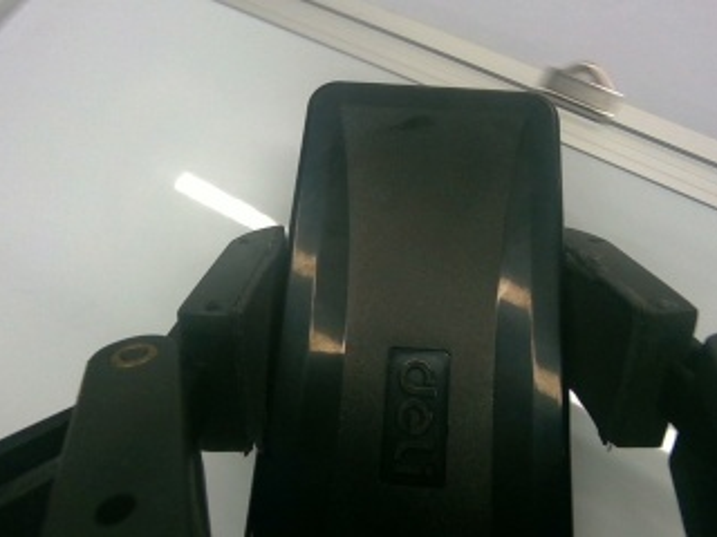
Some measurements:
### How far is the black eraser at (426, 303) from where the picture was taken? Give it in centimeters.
7.8 cm.

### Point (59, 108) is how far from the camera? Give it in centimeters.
13.7 cm.

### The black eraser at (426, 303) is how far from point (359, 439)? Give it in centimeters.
2.3 cm.

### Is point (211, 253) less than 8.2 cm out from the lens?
No.

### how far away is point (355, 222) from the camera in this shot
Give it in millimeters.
85 mm.

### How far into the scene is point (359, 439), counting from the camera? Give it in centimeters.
7.1 cm.

